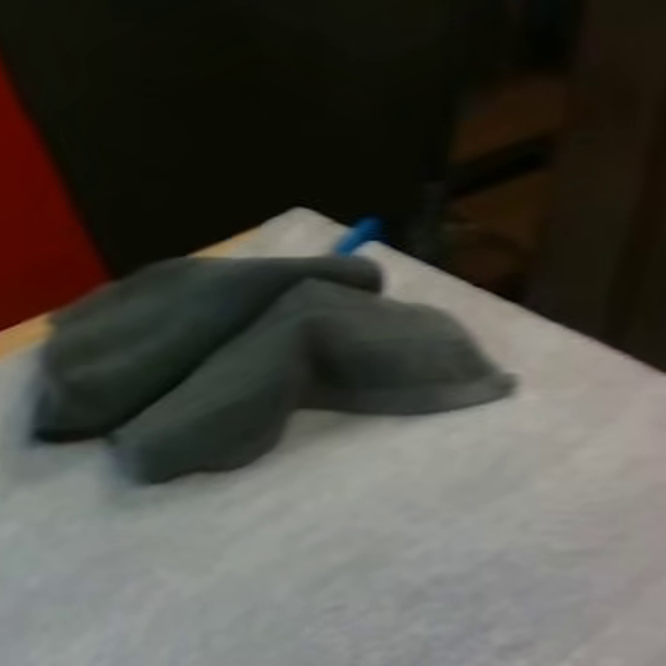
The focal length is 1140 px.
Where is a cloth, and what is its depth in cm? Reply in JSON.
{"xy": [189, 358], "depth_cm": 66.3}
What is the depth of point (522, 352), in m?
0.65
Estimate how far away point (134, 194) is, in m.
1.19
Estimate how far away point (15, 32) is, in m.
1.00
